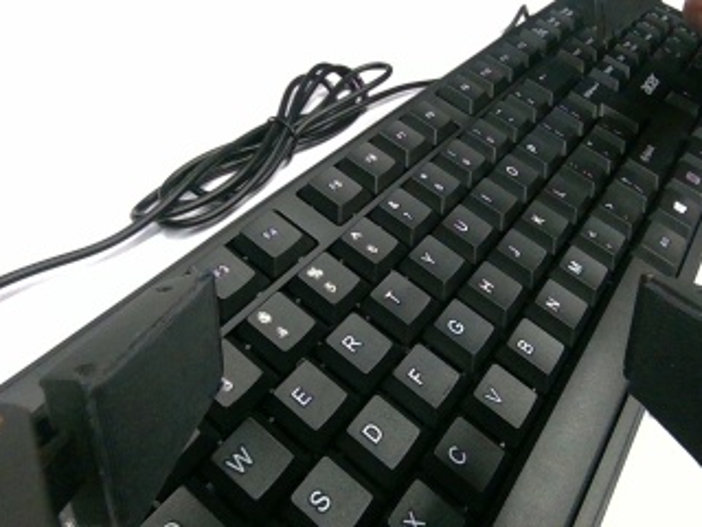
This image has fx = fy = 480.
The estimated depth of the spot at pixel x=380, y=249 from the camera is 5.6 inches.
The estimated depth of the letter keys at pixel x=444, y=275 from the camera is 5.5 inches.
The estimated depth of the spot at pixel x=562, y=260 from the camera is 6.0 inches.
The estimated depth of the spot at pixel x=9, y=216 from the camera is 6.3 inches.
